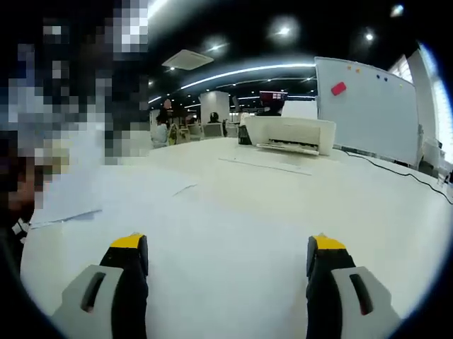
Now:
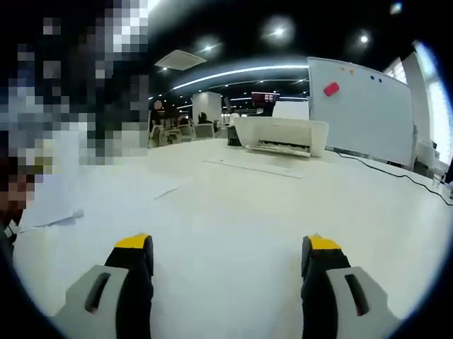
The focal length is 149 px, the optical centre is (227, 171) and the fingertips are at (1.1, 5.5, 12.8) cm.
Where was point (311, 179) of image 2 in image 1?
[320, 177]
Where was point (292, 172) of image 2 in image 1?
[301, 170]
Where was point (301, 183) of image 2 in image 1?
[309, 181]
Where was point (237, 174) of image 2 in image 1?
[248, 172]
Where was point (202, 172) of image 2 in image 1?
[213, 170]
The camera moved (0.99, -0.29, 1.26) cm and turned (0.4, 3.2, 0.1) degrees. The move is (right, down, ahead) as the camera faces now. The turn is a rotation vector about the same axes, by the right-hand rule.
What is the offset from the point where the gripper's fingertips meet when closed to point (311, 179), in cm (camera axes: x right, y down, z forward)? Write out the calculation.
Match in image 1: (320, 177)
Lens distortion: too large to triangulate
Depth ~ 30.1 cm
Right of the camera ~ 19.0 cm
Down from the camera ~ 1.9 cm
Offset = (right, down, depth) - fingertips = (19.0, 1.9, 30.1) - (1.1, 5.5, 12.8) = (17.9, -3.6, 17.3) cm
Between the fingers? no
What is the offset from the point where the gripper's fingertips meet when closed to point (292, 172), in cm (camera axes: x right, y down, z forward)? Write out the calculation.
Match in image 1: (301, 170)
Lens distortion: small
With the camera's turn undone = (301, 170) rotated by (-0.4, -3.2, -0.1) degrees = (291, 171)
Shift in x = 291 - 292 = -1 px, too small to triangulate
Depth ~ 34.5 cm
Right of the camera ~ 16.2 cm
Down from the camera ~ 0.3 cm
Offset = (right, down, depth) - fingertips = (16.2, 0.3, 34.5) - (1.1, 5.5, 12.8) = (15.1, -5.2, 21.7) cm
Between the fingers? no
